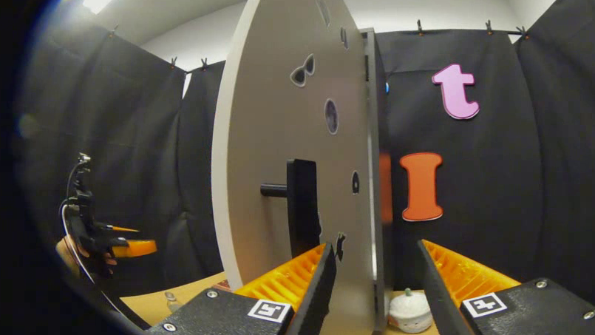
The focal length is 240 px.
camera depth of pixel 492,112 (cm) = 68.7
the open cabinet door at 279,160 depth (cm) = 18.4
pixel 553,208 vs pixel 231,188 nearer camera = pixel 231,188
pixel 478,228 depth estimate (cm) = 67.6
